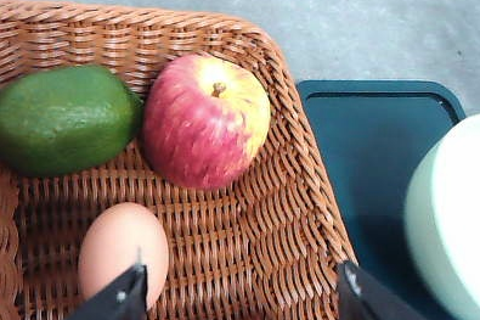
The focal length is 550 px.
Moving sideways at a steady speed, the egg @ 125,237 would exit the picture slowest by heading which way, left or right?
Right
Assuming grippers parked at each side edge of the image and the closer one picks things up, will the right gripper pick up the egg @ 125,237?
No
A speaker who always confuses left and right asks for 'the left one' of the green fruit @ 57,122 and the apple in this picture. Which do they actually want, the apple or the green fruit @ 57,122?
The apple
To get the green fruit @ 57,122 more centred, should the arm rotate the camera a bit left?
Yes
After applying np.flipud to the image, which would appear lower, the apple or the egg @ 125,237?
The apple
